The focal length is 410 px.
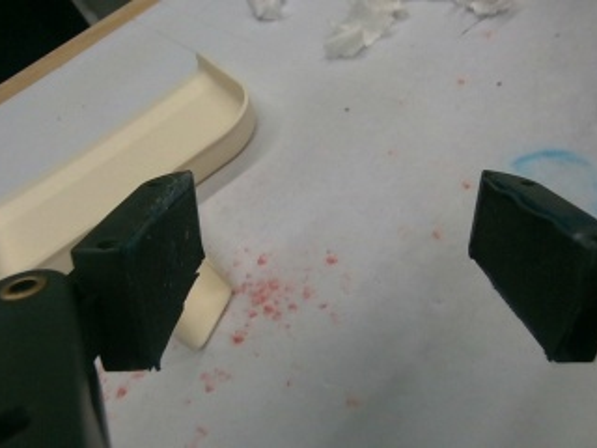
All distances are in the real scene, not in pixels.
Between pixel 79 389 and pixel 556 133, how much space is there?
0.673ft

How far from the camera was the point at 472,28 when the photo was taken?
240 mm

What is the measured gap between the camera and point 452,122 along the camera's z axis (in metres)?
0.203

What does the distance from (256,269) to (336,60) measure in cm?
15.3

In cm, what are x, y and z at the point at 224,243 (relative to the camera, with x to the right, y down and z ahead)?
(-3.6, 1.0, 19.9)

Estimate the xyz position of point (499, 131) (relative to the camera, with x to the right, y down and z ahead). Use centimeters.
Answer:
(9.7, -4.5, 19.1)

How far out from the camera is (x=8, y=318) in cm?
6.6

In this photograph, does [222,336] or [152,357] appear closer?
[152,357]

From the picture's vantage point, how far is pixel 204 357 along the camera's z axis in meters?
0.168

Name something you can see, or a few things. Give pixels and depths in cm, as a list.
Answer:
- cream dustpan (116, 176): 25.4 cm

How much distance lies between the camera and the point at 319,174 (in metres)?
0.208

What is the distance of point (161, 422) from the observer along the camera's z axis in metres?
0.157

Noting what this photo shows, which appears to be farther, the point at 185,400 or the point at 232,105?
the point at 232,105

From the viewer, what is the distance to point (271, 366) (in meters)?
0.157

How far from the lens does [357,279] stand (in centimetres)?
16.8

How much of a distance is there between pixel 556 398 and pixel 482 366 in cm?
2.3

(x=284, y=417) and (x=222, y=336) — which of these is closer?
(x=284, y=417)

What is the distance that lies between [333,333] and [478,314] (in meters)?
0.055
